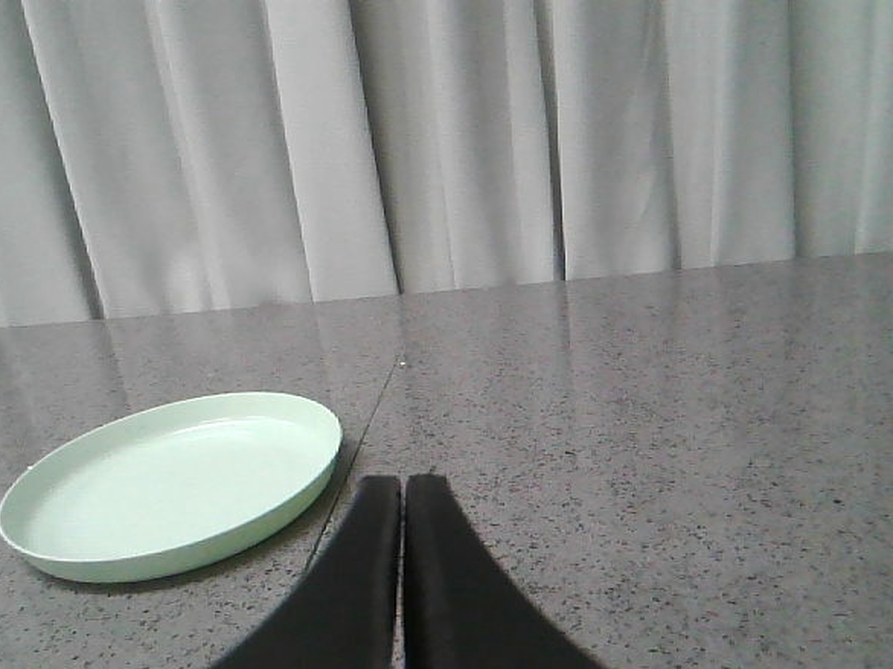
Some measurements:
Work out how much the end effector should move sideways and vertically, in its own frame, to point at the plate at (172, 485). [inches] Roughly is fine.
5 inches to the left, 7 inches down.
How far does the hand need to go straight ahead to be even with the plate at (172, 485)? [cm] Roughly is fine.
28 centimetres.
